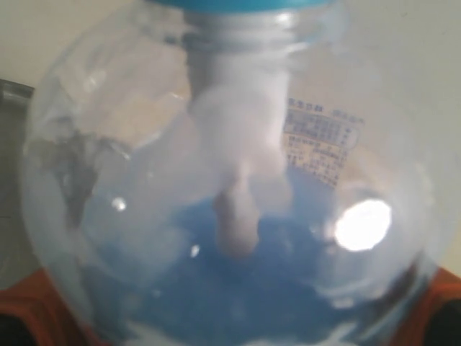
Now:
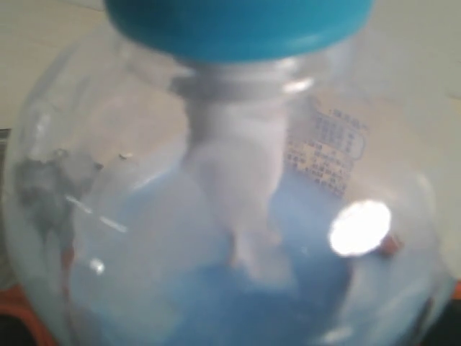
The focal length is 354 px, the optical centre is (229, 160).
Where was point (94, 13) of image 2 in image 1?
out of view
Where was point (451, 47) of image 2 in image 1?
[455, 147]
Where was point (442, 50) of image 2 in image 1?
[445, 147]
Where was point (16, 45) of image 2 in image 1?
out of view
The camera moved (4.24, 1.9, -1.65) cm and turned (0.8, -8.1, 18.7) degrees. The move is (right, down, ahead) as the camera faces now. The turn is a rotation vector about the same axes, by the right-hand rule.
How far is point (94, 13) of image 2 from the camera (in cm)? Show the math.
Same point in image 1: out of view, so can't triangulate
Estimated depth ≈ 49.8 cm
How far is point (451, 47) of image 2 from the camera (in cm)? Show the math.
Same point in image 1: (455, 147)
Lens distortion: small
Without the rotation = (455, 147) rotated by (-0.8, 8.1, -18.7) degrees = (514, 63)
Parallax in x = 514 - 451 = 63 px
Pixels from centre = 514 - 229 = 285 px
Depth = (focal length × move right - pixels from centre × move ahead) / parallax = (354 × 4.24 - 285 × (-1.65)) / 63 = (1500.96 - (-470.25)) / 63 = 1971.21 / 63 = 31.3 cm
